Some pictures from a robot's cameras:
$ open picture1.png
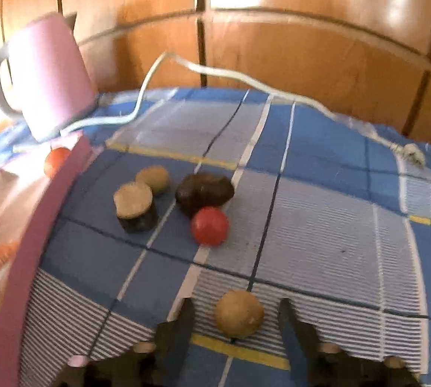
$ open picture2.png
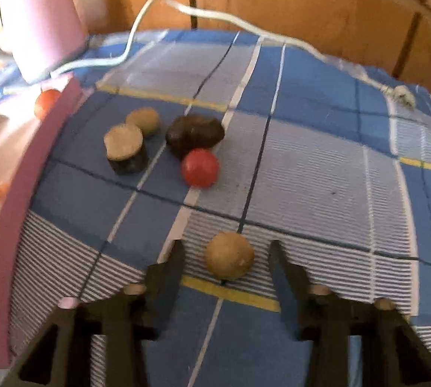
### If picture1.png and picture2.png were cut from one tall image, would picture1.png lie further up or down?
up

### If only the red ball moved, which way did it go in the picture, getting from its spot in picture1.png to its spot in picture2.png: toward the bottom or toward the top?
toward the top

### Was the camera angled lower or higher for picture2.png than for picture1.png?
lower

